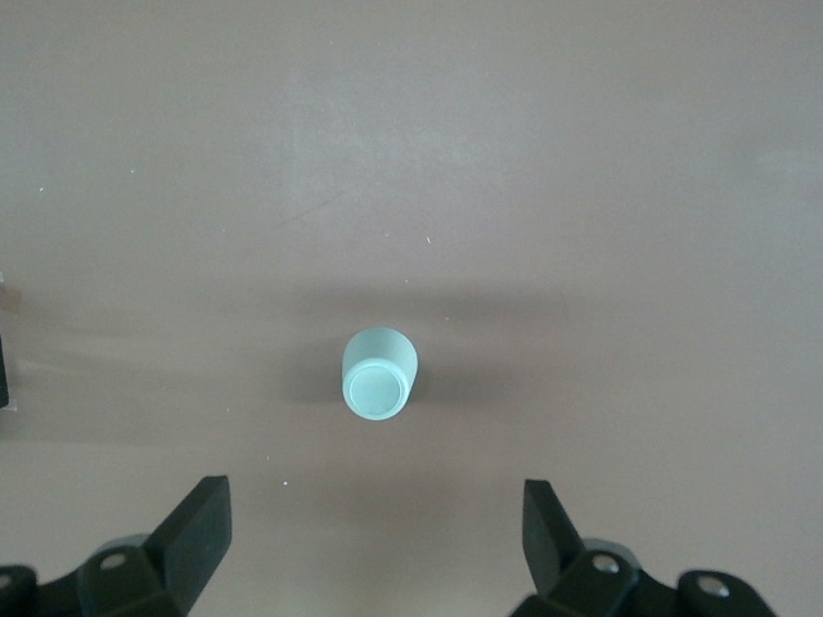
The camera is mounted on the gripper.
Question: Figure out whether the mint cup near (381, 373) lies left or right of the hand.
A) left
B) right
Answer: A

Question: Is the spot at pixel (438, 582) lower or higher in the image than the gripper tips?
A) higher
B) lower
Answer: B

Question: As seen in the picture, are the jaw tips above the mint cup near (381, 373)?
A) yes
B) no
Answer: B

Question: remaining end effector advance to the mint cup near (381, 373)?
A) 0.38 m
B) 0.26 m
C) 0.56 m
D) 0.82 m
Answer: B

